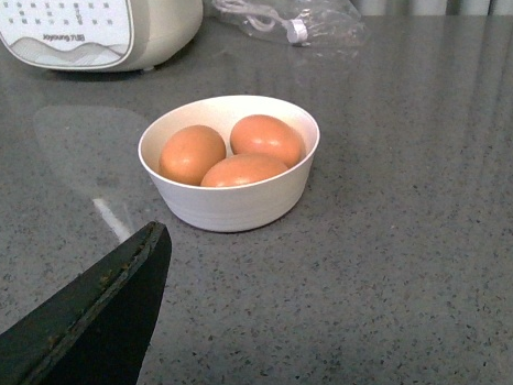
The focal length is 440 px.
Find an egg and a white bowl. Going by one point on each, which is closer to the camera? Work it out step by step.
Egg: at (258, 133), depth ≈ 30.6 cm
White bowl: at (236, 208), depth ≈ 25.3 cm
Comparison: 25.3 < 30.6
Closer to the camera: white bowl
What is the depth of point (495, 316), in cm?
22.2
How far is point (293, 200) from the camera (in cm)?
28.5
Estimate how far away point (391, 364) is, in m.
0.202
